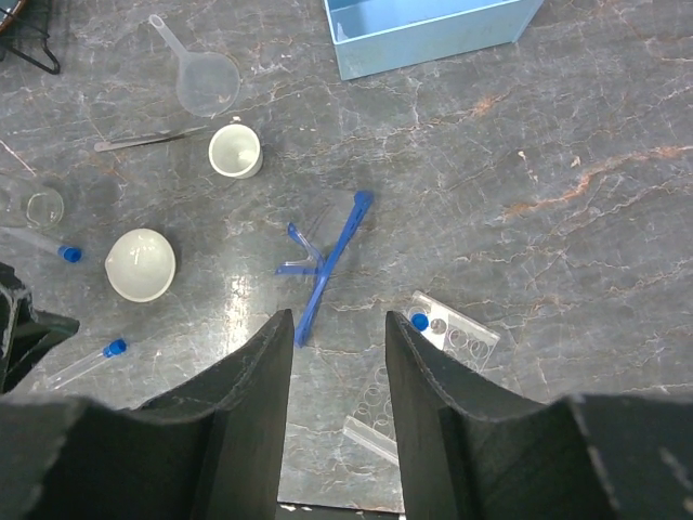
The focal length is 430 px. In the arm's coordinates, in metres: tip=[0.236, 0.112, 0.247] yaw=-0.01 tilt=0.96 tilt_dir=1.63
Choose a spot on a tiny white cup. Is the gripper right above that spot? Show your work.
Tiny white cup: pixel (234, 145)
Going straight down, the gripper lands at: (367, 306)
Error right in the image ≈ -0.115 m
Error up in the image ≈ 0.144 m
Image right, in the arm's axes = (cos(yaw), sin(yaw)) = (cos(-0.01), sin(-0.01)) = (1.000, -0.010)
Image up, in the arm's axes = (-sin(yaw), cos(yaw)) = (0.010, 1.000)
Move = error right × image right + error up × image up = -0.115 × (1.000, -0.010) + 0.144 × (0.010, 1.000) = (-0.114, 0.145) m
Goal = tip + move = (0.236, 0.112) + (-0.114, 0.145) = (0.122, 0.257) m
Length of the move = √((-0.114)² + 0.145²) = 0.184 m
Lined up (within 0.02 m)? 0.184 ≥ 0.02, so no
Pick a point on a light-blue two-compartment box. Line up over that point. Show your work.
Light-blue two-compartment box: pixel (379, 35)
Going straight down, the gripper lands at: (367, 306)
Error right in the image ≈ 0.016 m
Error up in the image ≈ 0.210 m
Image right, in the arm's axes = (cos(yaw), sin(yaw)) = (cos(-0.01), sin(-0.01)) = (1.000, -0.010)
Image up, in the arm's axes = (-sin(yaw), cos(yaw)) = (0.010, 1.000)
Move = error right × image right + error up × image up = 0.016 × (1.000, -0.010) + 0.210 × (0.010, 1.000) = (0.018, 0.210) m
Goal = tip + move = (0.236, 0.112) + (0.018, 0.210) = (0.254, 0.322) m
Length of the move = √(0.018² + 0.210²) = 0.211 m
Lined up before the move (within 0.02 m)? 0.211 ≥ 0.02, so no
